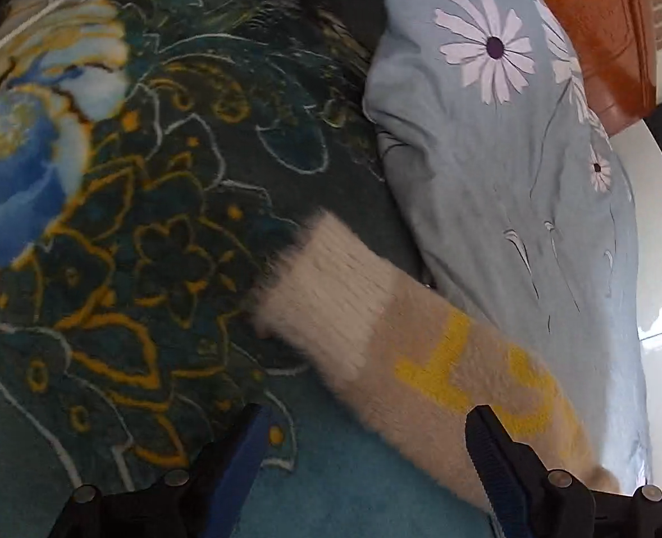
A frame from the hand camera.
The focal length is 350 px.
Point to a white ribbed cuff, then give the depth in inches. (324, 290), 5.9 inches
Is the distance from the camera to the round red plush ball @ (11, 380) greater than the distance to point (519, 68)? not visible
